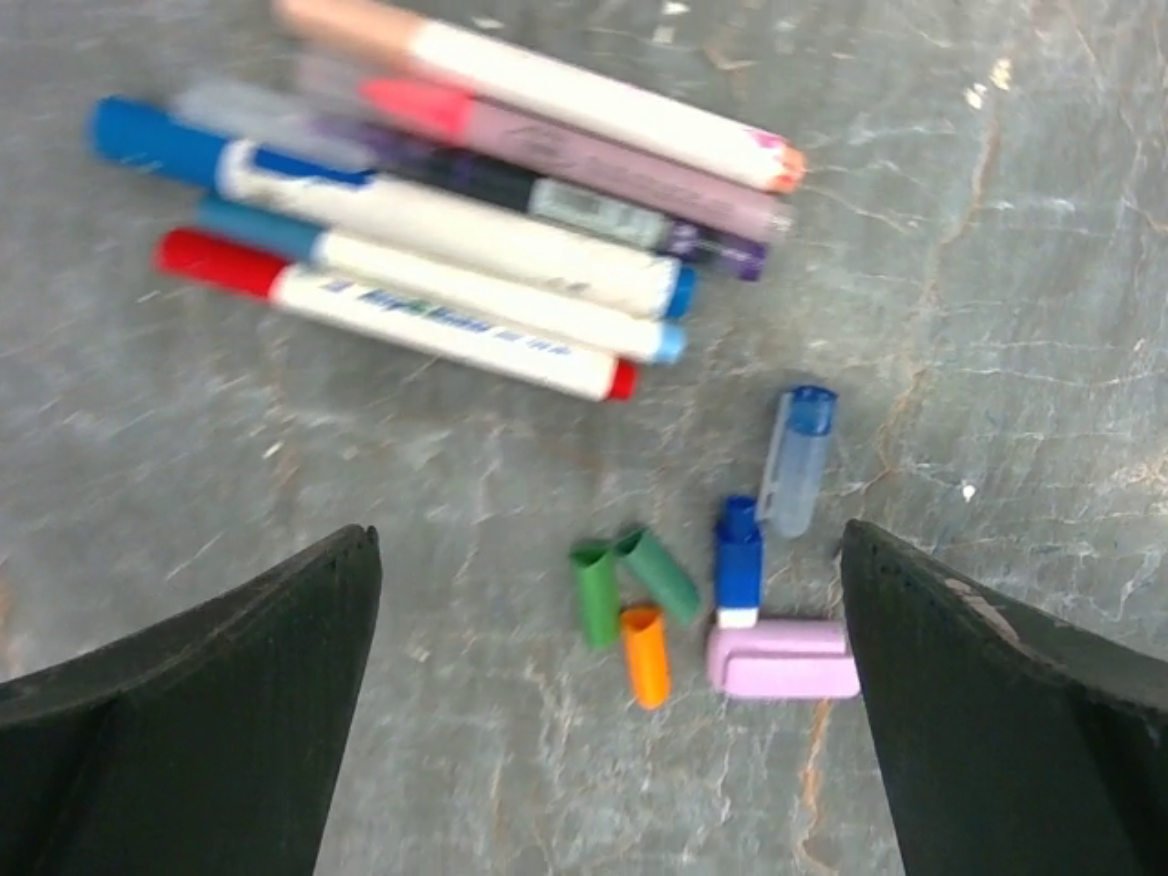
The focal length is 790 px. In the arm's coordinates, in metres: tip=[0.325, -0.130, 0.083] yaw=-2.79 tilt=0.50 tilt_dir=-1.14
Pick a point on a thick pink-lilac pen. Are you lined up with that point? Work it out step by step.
Thick pink-lilac pen: at (426, 108)
Where the gripper would land: (622, 406)
Gap right in the image ~ -0.043 m
Gap up in the image ~ 0.077 m
Image right, in the arm's axes = (cos(yaw), sin(yaw)) = (cos(-2.79), sin(-2.79)) = (-0.939, -0.344)
Image up, in the arm's axes = (-sin(yaw), cos(yaw)) = (0.344, -0.939)
Move = gap right * image right + gap up * image up = -0.043 * (-0.939, -0.344) + 0.077 * (0.344, -0.939) = (0.067, -0.058) m
New position = tip + move = (0.325, -0.130) + (0.067, -0.058) = (0.392, -0.188) m
Distance to move = sqrt(0.067**2 + (-0.058)**2) = 0.089 m
Lined up (within 0.02 m)? 0.089 >= 0.02, so no
